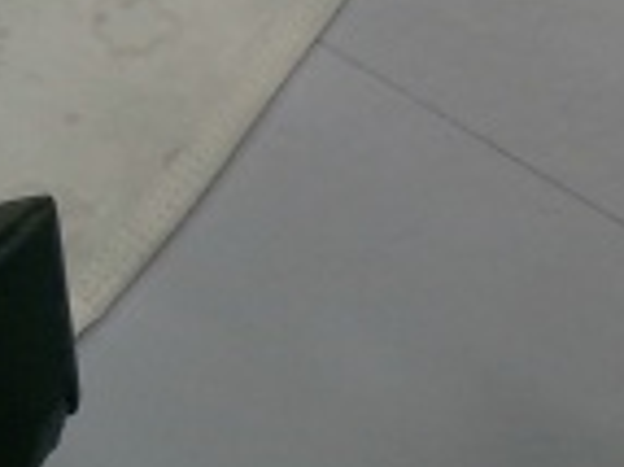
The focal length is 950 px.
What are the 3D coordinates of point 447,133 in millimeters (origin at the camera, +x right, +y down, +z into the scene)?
(25, -19, 173)

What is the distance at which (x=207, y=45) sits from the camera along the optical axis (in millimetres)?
181

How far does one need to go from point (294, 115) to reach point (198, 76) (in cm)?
1.9

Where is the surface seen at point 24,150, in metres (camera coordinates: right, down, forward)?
(-0.051, -0.015, 0.179)

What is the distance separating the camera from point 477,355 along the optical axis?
0.161 meters

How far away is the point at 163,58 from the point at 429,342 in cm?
7.3

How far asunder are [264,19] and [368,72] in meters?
0.023

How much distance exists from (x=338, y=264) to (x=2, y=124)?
0.067m

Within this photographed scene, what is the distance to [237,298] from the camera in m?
0.169

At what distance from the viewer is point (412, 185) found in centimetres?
17.1

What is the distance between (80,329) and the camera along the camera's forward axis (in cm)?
16.9

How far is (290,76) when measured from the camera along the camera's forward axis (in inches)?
7.04

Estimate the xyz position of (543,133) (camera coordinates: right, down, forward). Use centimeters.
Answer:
(4.3, -1.9, 17.1)

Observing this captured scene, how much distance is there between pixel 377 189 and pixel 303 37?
3.3 cm

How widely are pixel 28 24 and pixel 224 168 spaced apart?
48 millimetres

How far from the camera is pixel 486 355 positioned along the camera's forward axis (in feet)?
0.527

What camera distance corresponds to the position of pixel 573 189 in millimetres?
167

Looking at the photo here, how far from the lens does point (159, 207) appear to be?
0.569ft
